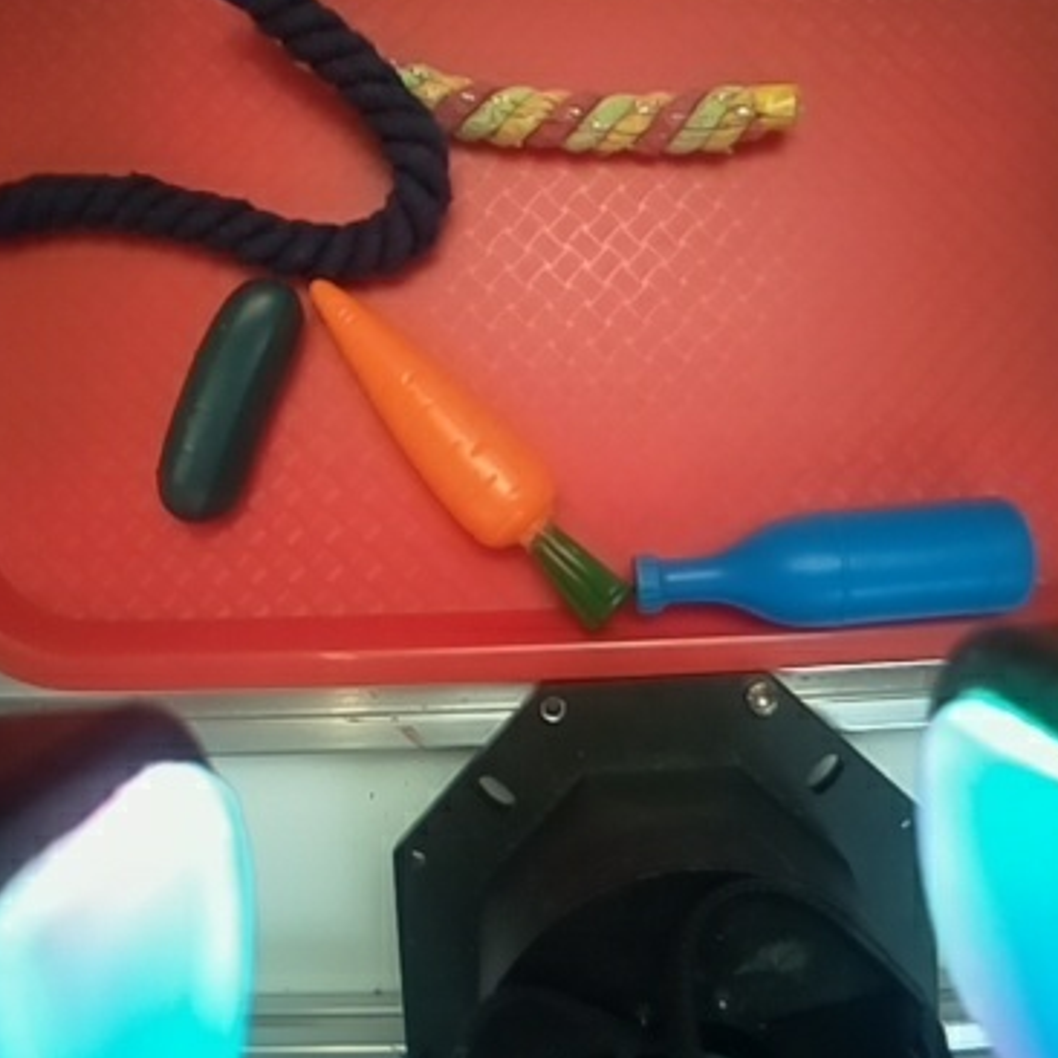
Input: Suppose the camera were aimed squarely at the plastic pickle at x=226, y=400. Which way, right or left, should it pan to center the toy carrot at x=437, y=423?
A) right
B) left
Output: A) right
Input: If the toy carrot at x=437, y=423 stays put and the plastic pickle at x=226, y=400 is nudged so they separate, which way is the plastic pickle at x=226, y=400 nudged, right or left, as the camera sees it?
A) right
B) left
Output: B) left
